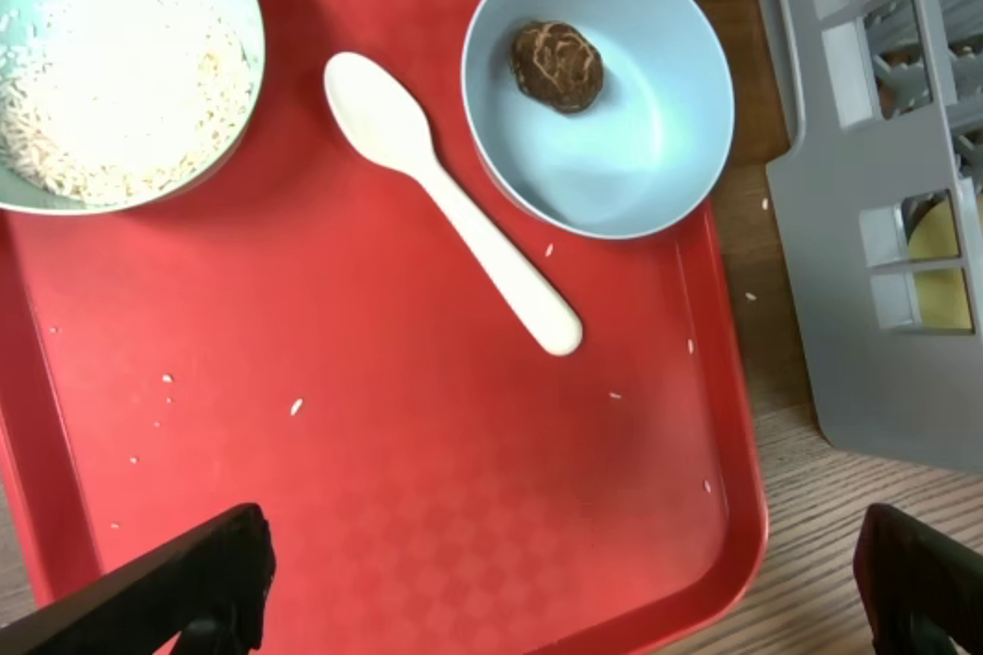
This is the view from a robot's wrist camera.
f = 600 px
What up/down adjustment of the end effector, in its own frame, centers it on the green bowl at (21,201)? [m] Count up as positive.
0.022
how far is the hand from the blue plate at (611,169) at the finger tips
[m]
0.224
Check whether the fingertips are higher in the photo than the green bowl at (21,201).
no
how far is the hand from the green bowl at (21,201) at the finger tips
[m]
0.217
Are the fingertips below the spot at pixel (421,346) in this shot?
yes
